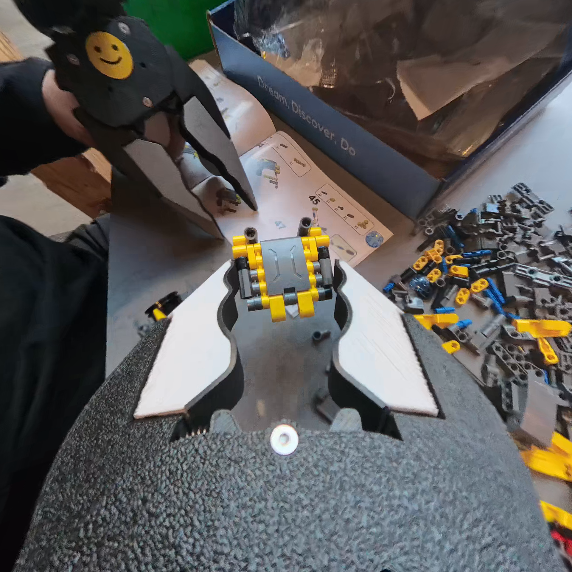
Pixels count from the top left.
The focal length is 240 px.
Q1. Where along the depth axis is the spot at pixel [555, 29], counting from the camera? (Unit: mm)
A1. 168

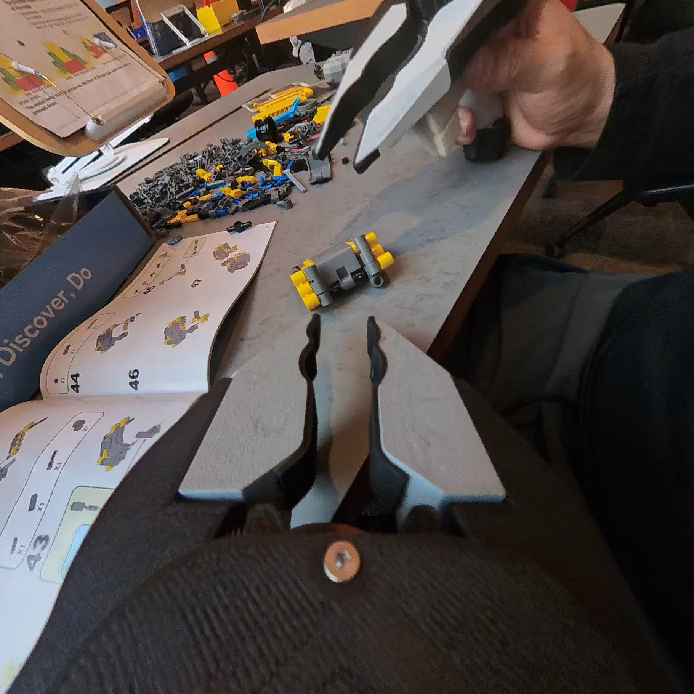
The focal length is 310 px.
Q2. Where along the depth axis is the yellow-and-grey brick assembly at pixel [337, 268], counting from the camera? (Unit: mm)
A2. 184

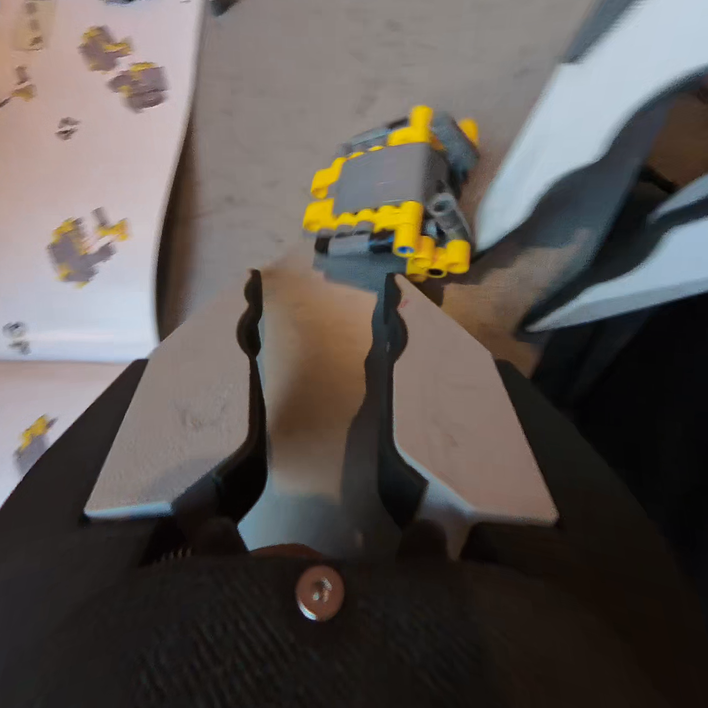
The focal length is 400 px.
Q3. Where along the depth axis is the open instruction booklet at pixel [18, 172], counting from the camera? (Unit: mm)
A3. 148

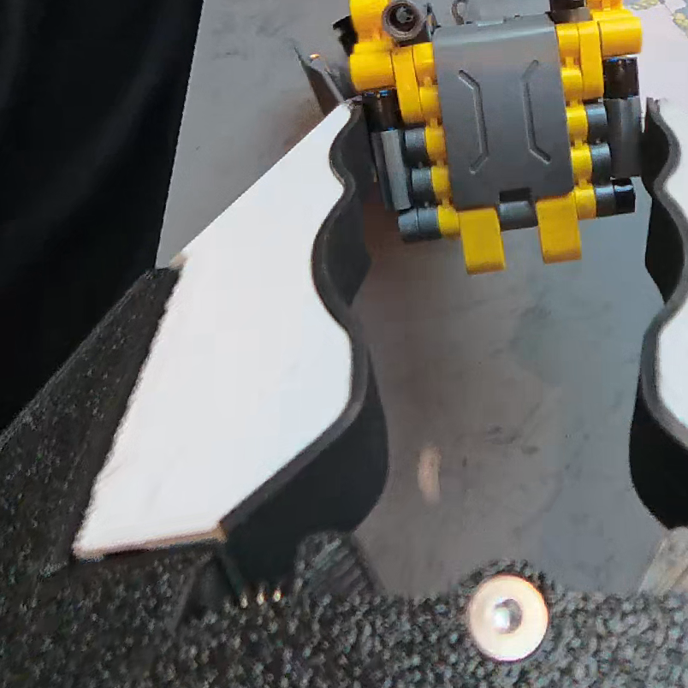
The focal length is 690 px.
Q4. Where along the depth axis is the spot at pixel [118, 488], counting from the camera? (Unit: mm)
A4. 76

